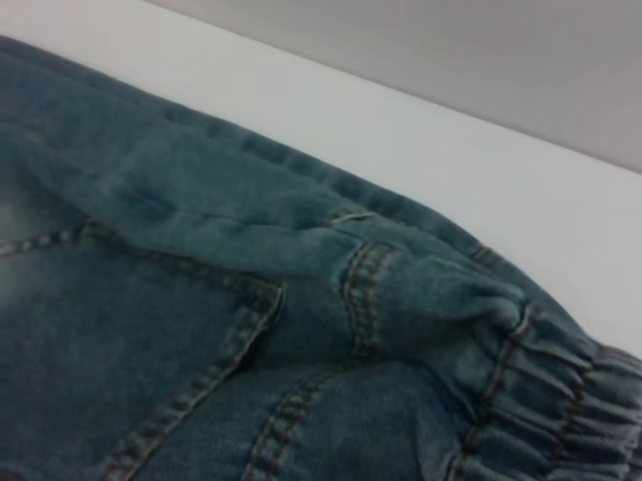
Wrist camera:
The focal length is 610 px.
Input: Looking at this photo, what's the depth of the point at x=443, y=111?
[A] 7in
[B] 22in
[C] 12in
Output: [C] 12in
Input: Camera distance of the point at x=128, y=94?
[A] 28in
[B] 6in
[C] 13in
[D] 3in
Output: [C] 13in
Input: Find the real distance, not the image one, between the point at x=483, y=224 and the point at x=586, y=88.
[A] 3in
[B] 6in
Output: [A] 3in
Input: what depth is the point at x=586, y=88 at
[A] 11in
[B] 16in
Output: [A] 11in
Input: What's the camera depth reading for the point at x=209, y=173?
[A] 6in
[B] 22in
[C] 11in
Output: [C] 11in
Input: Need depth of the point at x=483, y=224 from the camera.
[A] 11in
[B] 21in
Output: [A] 11in
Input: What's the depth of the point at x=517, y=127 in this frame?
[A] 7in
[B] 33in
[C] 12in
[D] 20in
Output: [C] 12in
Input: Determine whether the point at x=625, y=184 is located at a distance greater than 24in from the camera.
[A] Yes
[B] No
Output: [B] No
